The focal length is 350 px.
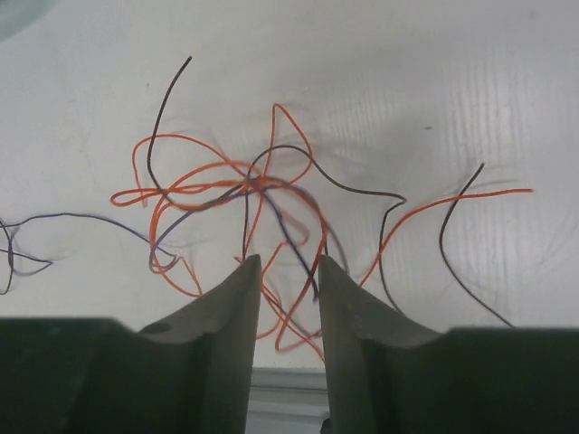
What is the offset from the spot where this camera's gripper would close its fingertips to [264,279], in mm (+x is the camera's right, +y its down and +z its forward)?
(-24, 38, 155)

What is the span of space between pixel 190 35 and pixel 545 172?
25.8cm

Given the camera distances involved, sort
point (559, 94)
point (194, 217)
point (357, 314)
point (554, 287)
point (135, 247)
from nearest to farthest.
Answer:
point (357, 314) < point (559, 94) < point (554, 287) < point (194, 217) < point (135, 247)

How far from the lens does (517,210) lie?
225 mm

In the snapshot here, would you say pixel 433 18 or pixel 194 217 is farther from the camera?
pixel 194 217

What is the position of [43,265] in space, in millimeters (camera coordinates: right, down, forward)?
(-280, 58, 391)

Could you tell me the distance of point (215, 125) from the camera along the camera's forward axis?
27.7cm

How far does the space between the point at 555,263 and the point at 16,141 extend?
1.562ft

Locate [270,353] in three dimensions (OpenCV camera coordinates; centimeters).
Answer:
(-2.3, 12.8, 32.6)

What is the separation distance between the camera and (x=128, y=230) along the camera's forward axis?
0.338 metres

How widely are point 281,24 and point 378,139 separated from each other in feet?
0.334

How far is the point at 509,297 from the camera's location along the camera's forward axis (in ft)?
0.792

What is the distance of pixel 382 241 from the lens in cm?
25.8

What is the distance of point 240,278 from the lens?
0.364 feet

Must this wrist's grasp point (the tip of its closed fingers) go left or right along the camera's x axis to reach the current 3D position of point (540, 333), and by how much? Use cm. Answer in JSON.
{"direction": "right", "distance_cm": 2.5}

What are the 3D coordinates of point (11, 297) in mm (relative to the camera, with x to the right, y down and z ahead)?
(-345, 103, 425)

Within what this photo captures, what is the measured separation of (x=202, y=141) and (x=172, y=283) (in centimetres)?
14.2

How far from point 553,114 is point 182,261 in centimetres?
29.7

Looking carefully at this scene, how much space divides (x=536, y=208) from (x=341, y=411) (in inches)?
8.26

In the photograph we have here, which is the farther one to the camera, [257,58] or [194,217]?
[194,217]

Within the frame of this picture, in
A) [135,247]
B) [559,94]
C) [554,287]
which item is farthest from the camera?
[135,247]

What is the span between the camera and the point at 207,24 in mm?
258

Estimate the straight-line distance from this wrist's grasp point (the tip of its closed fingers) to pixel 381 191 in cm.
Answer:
12.1

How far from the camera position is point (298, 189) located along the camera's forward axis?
26.9 centimetres

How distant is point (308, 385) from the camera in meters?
0.324

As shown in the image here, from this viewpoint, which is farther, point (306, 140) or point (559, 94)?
point (306, 140)

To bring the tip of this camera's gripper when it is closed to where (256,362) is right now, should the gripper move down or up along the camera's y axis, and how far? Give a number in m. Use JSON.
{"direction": "down", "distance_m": 0.122}
